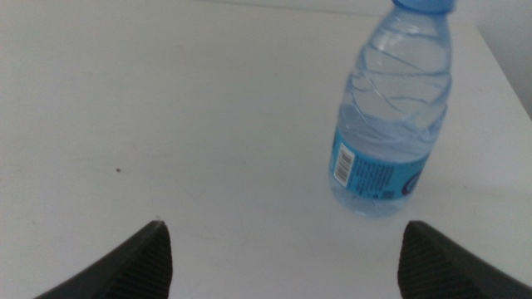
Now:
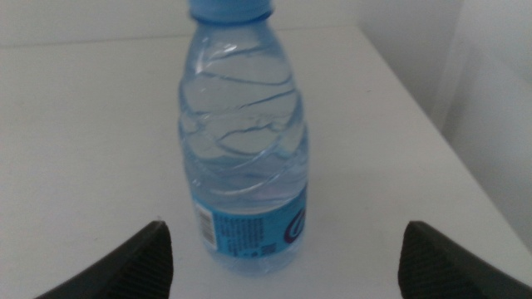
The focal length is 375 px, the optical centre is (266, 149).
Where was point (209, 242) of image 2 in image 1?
[340, 179]
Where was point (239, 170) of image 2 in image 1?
[390, 125]
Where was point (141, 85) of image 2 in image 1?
[273, 51]
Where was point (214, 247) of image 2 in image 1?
[343, 184]
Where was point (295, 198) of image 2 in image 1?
[423, 157]
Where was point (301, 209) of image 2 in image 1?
[421, 169]
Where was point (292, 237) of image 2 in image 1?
[407, 191]
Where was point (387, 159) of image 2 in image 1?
[491, 152]
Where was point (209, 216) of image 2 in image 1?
[351, 157]
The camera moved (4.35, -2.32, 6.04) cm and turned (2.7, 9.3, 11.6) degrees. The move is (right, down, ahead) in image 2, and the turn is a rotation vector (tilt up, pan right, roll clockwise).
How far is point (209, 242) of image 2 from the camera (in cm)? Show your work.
Same point in image 1: (340, 179)
Lens distortion: small
With the camera's turn undone = (340, 179) rotated by (-2.7, -9.3, -11.6) degrees = (285, 187)
Disparity in x = 285 − 209 = 76 px
Pixels from centre = 285 − 266 = 19 px
Depth = (focal length × move right − pixels from centre × move ahead) / disparity = (375 × 4.35 − 19 × 6.04) / 76 = (1631.25 − 114.76) / 76 = 1516.49 / 76 = 20.0 cm
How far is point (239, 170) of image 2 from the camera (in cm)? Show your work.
Same point in image 1: (390, 125)
Lens distortion: small
With the camera's turn undone = (390, 125) rotated by (-2.7, -9.3, -11.6) degrees = (320, 126)
Disparity in x = 320 − 239 = 81 px
Pixels from centre = 320 − 266 = 54 px
Depth = (focal length × move right − pixels from centre × move ahead) / disparity = (375 × 4.35 − 54 × 6.04) / 81 = (1631.25 − 326.16) / 81 = 1305.09 / 81 = 16.1 cm
